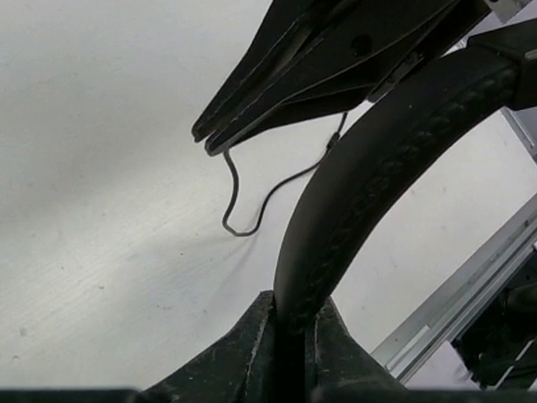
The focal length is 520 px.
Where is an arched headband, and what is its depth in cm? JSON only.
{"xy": [395, 147], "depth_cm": 10.1}
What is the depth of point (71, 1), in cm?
48.9
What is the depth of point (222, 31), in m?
0.559
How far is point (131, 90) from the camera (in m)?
0.493
